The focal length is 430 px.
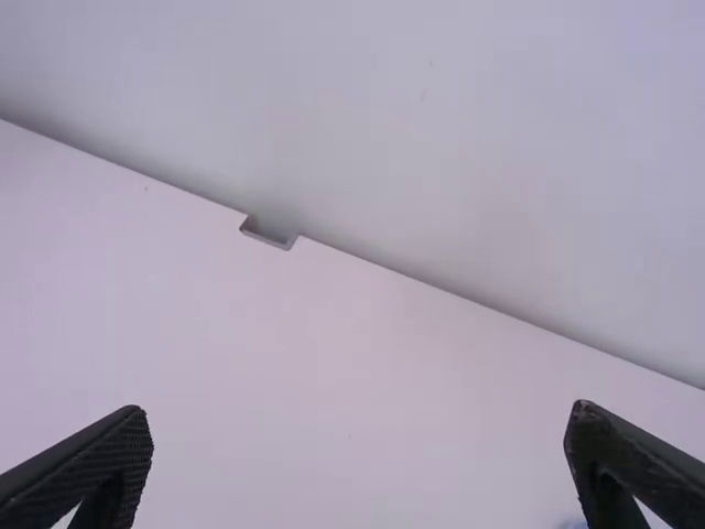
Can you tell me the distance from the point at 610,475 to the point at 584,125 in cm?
35.4

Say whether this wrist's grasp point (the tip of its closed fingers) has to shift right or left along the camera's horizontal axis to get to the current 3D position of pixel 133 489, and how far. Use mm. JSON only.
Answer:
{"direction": "left", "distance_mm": 46}

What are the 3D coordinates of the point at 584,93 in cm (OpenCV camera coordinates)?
(18.5, -14.1, 34.3)

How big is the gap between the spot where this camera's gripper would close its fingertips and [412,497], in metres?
0.307

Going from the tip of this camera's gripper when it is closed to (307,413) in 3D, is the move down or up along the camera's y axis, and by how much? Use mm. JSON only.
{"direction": "down", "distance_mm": 93}

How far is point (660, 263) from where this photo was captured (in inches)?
16.84

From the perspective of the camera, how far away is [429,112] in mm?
393

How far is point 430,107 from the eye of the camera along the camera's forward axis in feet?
1.278

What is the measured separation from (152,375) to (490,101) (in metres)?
0.376

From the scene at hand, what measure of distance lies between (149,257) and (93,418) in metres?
0.173

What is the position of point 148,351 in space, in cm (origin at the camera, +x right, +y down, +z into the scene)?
(-18.5, 7.3, 38.6)

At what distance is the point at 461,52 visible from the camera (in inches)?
13.77

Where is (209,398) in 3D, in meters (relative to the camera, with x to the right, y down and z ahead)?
(-0.124, 0.111, 0.371)

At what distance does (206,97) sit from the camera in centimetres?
45.5

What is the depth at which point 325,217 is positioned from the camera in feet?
1.708

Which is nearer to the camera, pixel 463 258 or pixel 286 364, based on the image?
pixel 286 364

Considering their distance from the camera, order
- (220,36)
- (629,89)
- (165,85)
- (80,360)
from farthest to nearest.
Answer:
(165,85)
(220,36)
(80,360)
(629,89)

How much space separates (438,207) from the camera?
46.2 cm

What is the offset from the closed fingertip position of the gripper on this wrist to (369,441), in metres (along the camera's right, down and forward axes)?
(0.013, 0.116, 0.284)

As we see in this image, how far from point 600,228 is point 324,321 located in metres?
0.290

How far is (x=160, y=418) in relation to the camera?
0.351 m

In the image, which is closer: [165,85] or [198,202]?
[165,85]

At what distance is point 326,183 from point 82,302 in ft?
0.889

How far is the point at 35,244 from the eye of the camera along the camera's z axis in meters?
0.432

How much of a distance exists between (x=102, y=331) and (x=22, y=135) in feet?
1.048

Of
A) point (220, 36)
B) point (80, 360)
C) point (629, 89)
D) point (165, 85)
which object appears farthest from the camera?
point (165, 85)
